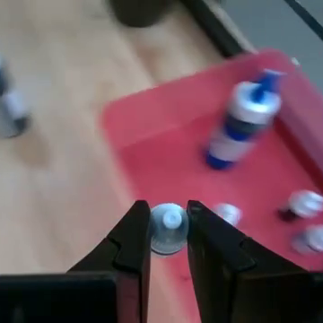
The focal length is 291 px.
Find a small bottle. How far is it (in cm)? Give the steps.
Position in the image: (166, 228)
Edge pixels: (169, 203), (169, 254)
Span in the image = 254 - 203 = 51 px
Physical span ≈ 1.9 cm
Distance from the camera = focal length * physical span / span in the image = 291 * 1.9 / 51 = 10.8 cm
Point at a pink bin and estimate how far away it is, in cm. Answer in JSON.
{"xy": [155, 125], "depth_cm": 29.9}
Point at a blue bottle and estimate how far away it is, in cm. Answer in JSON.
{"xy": [243, 113], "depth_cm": 20.8}
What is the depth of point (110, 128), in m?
0.235
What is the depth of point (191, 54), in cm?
34.8
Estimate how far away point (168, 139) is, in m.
0.299
